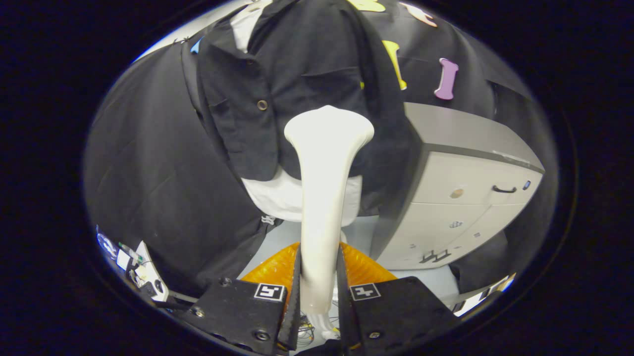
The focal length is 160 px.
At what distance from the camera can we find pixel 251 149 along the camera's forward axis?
12.97 inches

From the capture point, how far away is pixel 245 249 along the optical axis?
3.825 feet

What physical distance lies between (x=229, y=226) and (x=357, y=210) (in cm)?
112.0

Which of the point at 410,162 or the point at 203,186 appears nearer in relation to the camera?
the point at 410,162

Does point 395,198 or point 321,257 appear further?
point 395,198

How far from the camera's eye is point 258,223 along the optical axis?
1.39m

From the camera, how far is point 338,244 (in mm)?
123

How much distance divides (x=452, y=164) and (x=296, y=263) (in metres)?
0.30

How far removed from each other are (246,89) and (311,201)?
0.29 m

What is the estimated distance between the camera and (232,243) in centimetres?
109.7

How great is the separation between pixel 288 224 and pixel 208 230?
0.76 metres

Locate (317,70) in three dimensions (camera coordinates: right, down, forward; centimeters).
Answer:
(-0.7, -21.3, 20.9)

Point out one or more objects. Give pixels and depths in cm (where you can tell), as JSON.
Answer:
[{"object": "pale floor", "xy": [277, 242], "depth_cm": 126.4}, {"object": "grey office drawer cabinet", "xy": [460, 198]}]

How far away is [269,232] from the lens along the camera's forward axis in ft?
4.54

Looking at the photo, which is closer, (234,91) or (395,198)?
(234,91)

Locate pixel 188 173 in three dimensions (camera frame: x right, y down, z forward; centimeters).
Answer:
(-80.8, -4.7, 71.3)

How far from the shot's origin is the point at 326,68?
0.672 feet

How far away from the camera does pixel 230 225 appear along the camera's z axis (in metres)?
1.08
